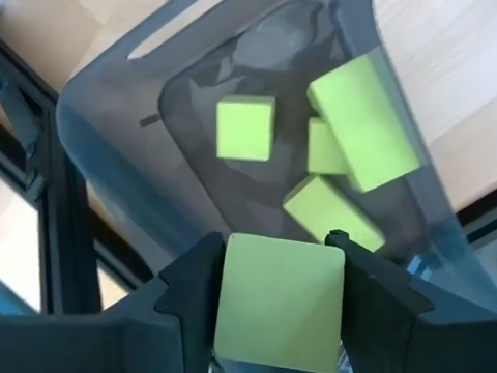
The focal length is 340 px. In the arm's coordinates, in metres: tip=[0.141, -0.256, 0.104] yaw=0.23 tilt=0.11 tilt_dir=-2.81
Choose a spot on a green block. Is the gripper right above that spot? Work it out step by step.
Green block: at (280, 295)
Going straight down, the gripper lands at: (267, 248)
Gap right in the image ≈ 0.004 m
Gap up in the image ≈ 0.004 m
Image right, in the arm's axes = (cos(yaw), sin(yaw)) = (cos(0.23), sin(0.23)) = (0.974, 0.228)
Image up, in the arm's axes = (-sin(yaw), cos(yaw)) = (-0.228, 0.974)
Move = gap right × image right + gap up × image up = 0.004 × (0.974, 0.228) + 0.004 × (-0.228, 0.974) = (0.003, 0.005) m
New position = tip + move = (0.141, -0.256) + (0.003, 0.005) = (0.144, -0.251) m
Length of the move = √(0.003² + 0.005²) = 0.006 m
Lined up (within 0.02 m)? 0.006 < 0.02, so yes
